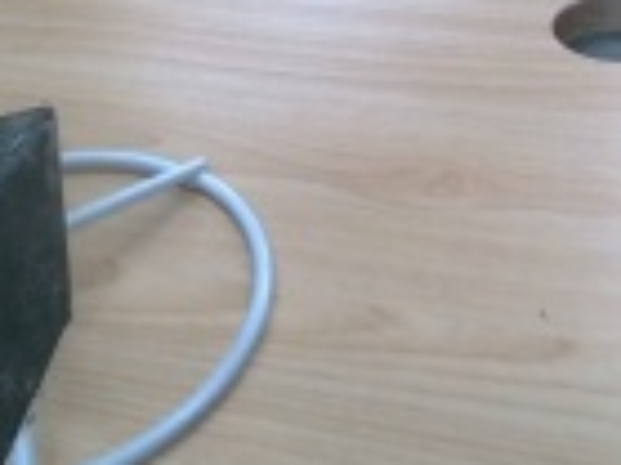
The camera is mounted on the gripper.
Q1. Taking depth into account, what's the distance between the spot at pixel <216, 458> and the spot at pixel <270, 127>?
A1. about 13.3cm

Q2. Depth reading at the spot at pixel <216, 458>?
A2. about 24.3cm

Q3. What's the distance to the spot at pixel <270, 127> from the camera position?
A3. about 34.0cm

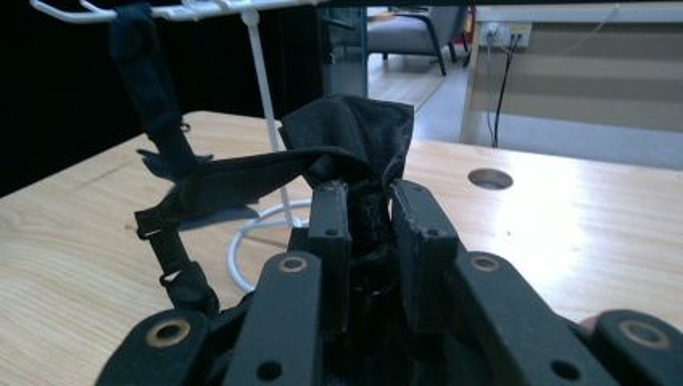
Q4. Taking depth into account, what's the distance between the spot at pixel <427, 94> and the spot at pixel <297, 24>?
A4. about 158.8cm

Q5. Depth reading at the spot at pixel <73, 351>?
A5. about 24.6cm

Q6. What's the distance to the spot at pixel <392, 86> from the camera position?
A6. about 291.7cm

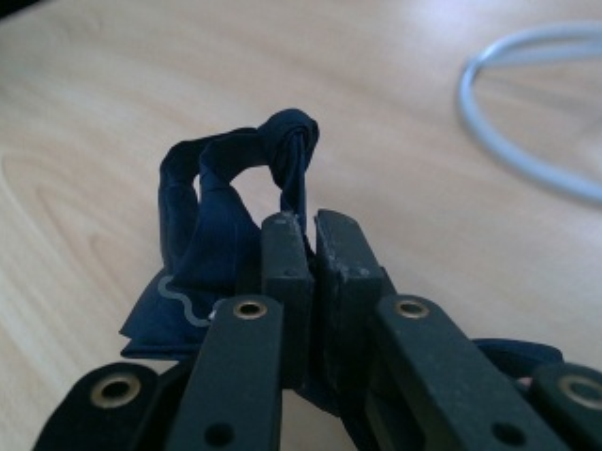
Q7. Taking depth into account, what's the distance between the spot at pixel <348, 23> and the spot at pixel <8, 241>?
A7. about 23.6cm

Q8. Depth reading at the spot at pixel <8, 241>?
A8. about 17.2cm

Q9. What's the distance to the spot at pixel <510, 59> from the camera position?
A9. about 22.5cm

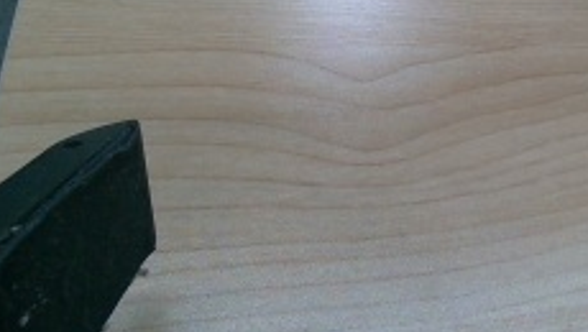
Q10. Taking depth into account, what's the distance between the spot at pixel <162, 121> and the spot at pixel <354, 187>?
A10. about 4.9cm

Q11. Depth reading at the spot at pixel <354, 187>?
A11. about 13.3cm

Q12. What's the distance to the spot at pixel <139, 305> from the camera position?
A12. about 11.2cm

